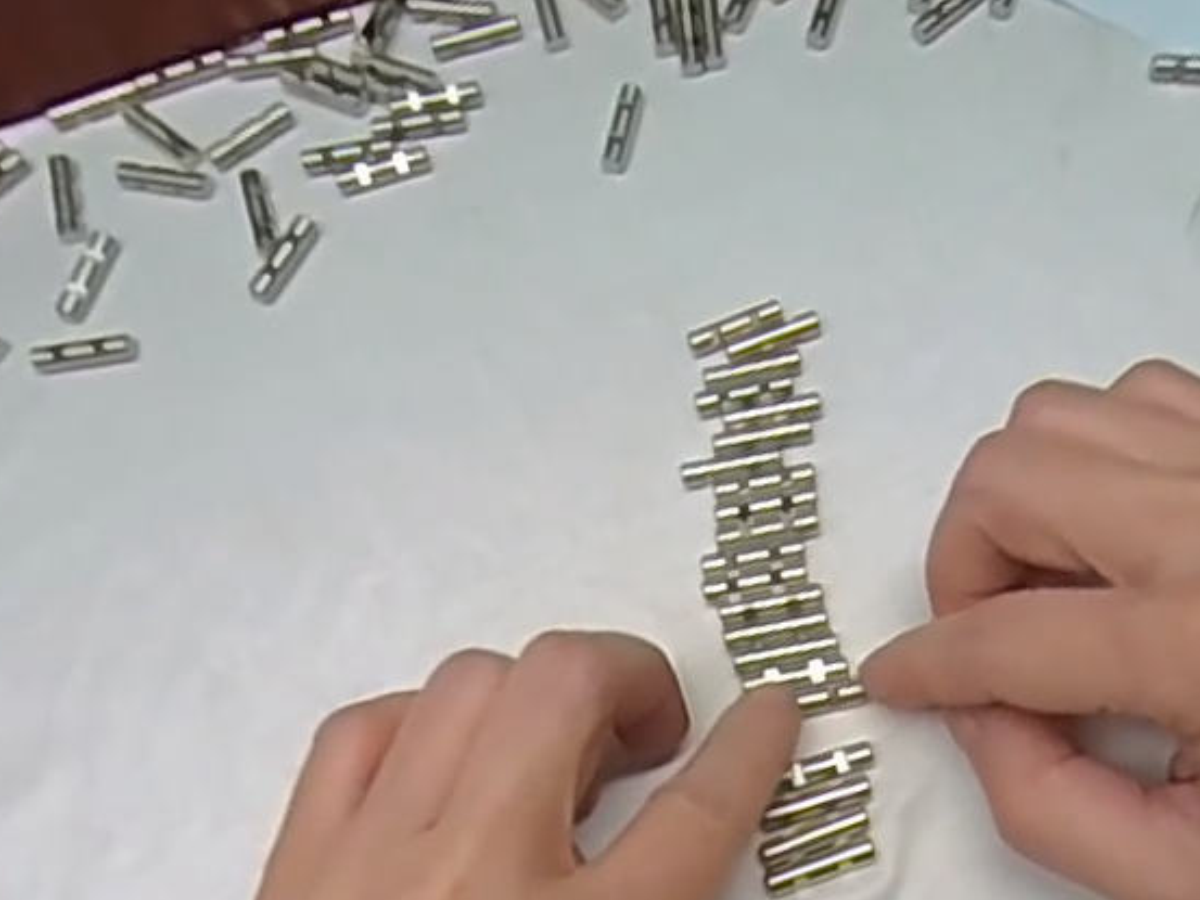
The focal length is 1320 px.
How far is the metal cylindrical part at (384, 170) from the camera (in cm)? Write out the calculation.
Opposite edges: (337, 186), (430, 156)
Physical span ≈ 2.1 cm
Apparent span = √((430 - 337)² + (186 - 156)²) = 98 px
Depth = focal length × physical span / apparent span = 1320 × 2.1 / 98 = 28.3 cm
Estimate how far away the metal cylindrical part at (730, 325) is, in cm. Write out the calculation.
Opposite edges: (688, 347), (782, 307)
Physical span ≈ 2.1 cm
Apparent span = √((782 - 688)² + (347 - 307)²) = 102 px
Depth = focal length × physical span / apparent span = 1320 × 2.1 / 102 = 27.2 cm
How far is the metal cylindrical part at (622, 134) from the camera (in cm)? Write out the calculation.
Opposite edges: (634, 83), (611, 175)
Physical span ≈ 2.1 cm
Apparent span = √((634 - 611)² + (175 - 83)²) = 95 px
Depth = focal length × physical span / apparent span = 1320 × 2.1 / 95 = 29.2 cm
